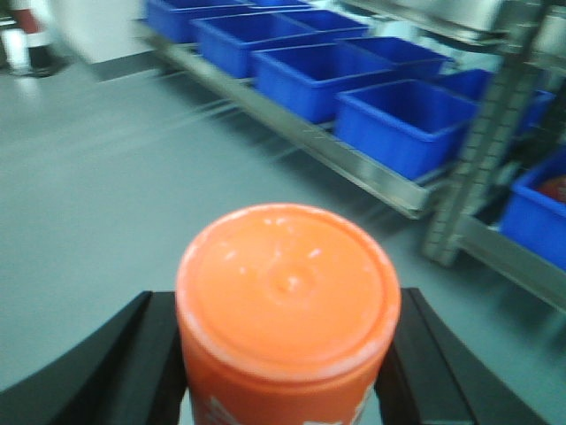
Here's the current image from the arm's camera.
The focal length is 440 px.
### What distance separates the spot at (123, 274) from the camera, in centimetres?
approximately 145.2 centimetres

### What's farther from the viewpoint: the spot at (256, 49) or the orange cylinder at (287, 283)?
the spot at (256, 49)

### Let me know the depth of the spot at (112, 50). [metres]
approximately 2.680 metres

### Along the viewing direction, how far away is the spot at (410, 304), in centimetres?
approximately 11.6 centimetres

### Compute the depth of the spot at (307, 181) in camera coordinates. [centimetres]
approximately 186.9 centimetres

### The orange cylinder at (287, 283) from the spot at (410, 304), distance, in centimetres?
approximately 3.7 centimetres

